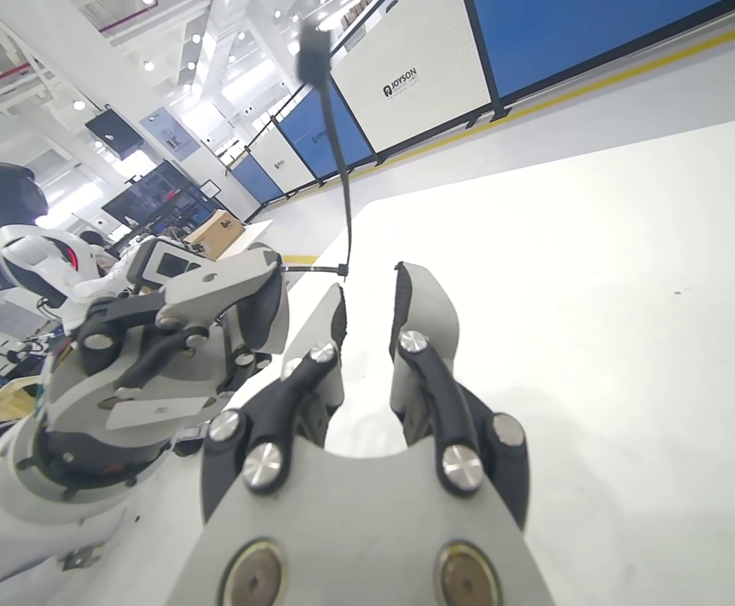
**Range to point x=434, y=270, in millimetres?**
approximately 360 mm

**Range to point x=86, y=352, in millimetres?**
approximately 103 mm

**Range to point x=676, y=509, in millimetres?**
approximately 132 mm

**Range to point x=73, y=390, in millimetres?**
approximately 106 mm

**Range to point x=464, y=173, in millimetres?**
approximately 1827 mm

**Range to point x=98, y=153, in millimetres?**
approximately 3563 mm

**How far from point x=178, y=164 is point x=98, y=153, in millimetres?**
approximately 1017 mm

**How far away does point x=178, y=164 sit from the point where this was shot, in millimetres?**
approximately 3776 mm

